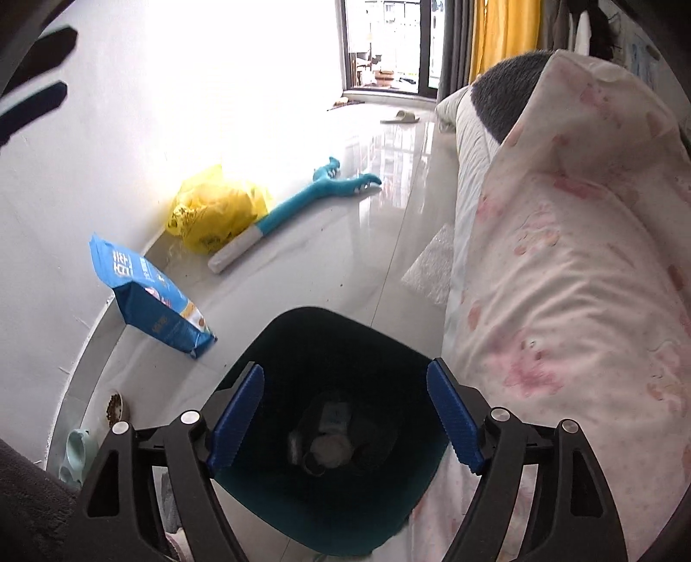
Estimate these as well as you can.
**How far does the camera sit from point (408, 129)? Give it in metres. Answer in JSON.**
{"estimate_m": 1.272}

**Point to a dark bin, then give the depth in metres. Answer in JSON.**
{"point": [328, 432], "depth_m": 0.434}

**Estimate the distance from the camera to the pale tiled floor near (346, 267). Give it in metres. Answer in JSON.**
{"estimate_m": 0.697}

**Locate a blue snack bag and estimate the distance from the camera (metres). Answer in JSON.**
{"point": [151, 293], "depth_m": 0.398}

